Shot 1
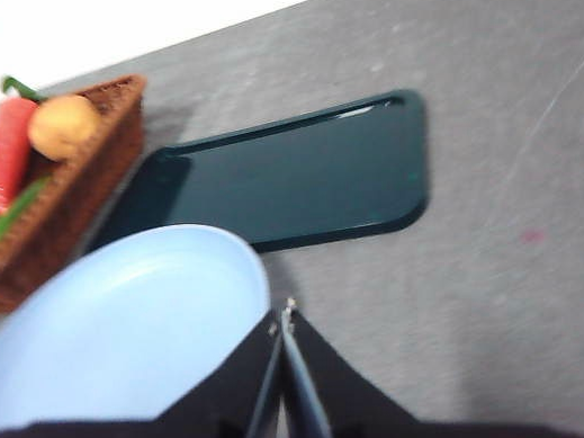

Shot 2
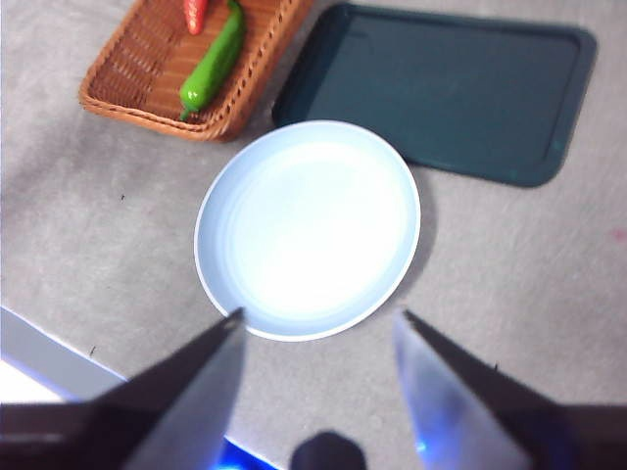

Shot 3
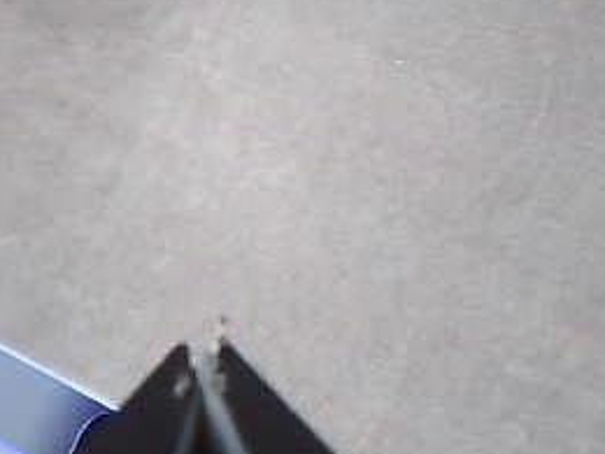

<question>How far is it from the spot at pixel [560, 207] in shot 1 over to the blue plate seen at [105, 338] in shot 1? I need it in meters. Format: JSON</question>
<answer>{"answer_m": 0.280}</answer>
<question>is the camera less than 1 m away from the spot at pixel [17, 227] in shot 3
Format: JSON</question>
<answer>{"answer": true}</answer>
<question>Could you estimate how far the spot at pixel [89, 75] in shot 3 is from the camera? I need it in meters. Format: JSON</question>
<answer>{"answer_m": 0.459}</answer>
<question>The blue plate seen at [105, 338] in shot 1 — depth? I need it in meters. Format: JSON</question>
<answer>{"answer_m": 0.323}</answer>
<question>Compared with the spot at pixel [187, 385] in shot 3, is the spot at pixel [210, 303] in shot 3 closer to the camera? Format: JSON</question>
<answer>{"answer": false}</answer>
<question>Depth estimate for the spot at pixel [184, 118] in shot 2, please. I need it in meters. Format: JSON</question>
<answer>{"answer_m": 0.454}</answer>
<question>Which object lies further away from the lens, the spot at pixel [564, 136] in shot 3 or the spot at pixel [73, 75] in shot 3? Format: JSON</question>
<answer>{"answer": "spot at pixel [73, 75] in shot 3"}</answer>
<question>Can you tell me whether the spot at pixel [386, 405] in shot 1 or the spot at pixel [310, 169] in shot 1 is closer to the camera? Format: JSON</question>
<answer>{"answer": "spot at pixel [386, 405] in shot 1"}</answer>
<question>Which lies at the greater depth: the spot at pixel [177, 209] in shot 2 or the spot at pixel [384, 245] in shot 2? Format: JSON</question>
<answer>{"answer": "spot at pixel [177, 209] in shot 2"}</answer>
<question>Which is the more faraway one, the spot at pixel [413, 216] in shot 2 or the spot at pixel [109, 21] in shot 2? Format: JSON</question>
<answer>{"answer": "spot at pixel [109, 21] in shot 2"}</answer>
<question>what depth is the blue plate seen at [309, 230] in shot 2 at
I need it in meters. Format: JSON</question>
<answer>{"answer_m": 0.394}</answer>
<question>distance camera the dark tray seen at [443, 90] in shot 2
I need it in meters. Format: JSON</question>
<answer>{"answer_m": 0.404}</answer>
